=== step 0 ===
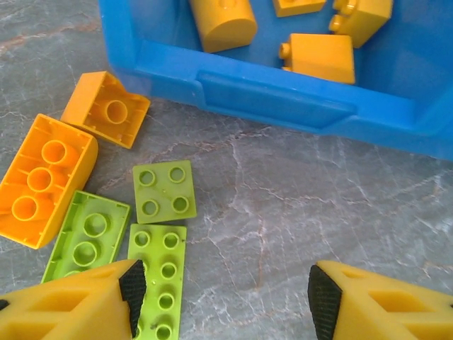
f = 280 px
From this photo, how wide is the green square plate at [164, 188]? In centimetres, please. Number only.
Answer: 3.2
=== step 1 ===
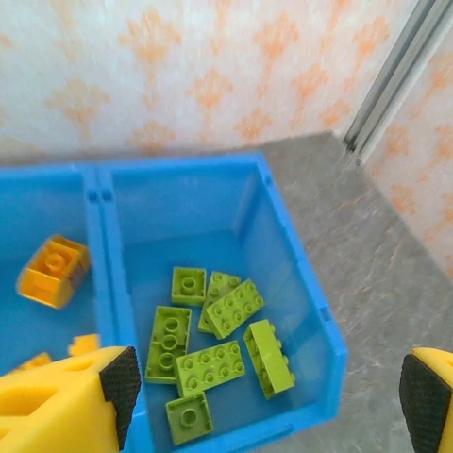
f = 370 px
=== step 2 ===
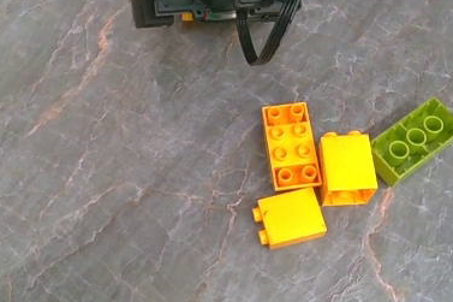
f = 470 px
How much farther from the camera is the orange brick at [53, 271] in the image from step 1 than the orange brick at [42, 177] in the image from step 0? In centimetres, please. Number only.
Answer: 17.5
